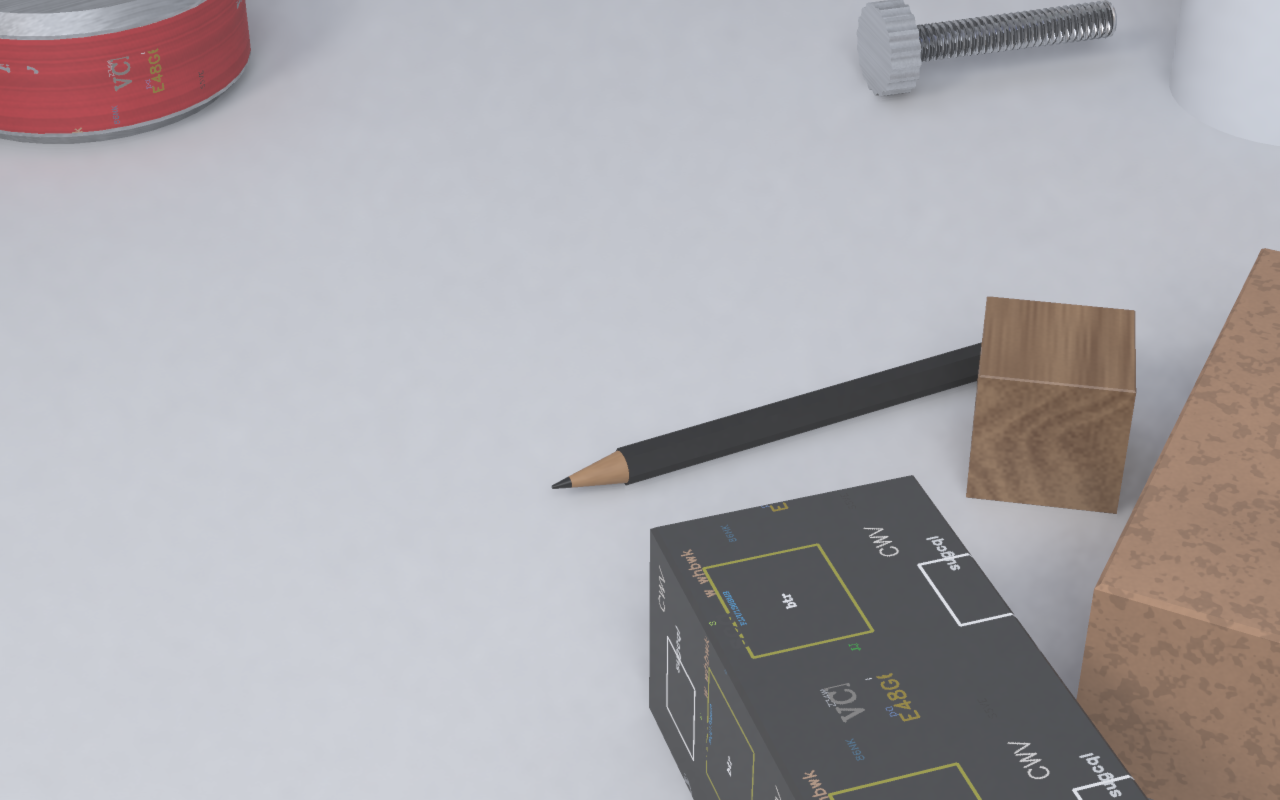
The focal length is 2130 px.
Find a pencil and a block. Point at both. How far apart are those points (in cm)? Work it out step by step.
Pencil: pixel (780, 420), depth ≈ 42.2 cm
Block: pixel (1053, 404), depth ≈ 39.5 cm
Difference across the image ≈ 4.9 cm
Depth difference = 42.2 − 39.5 = 2.7 cm
Straight-line distance = √(difference across the image² + depth difference²) = √(4.9² + 2.7²) = 5.6 cm
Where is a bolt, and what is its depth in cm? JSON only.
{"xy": [909, 44], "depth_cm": 53.6}
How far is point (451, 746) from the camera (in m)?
0.355
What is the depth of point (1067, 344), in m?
0.403
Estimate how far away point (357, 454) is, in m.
0.422
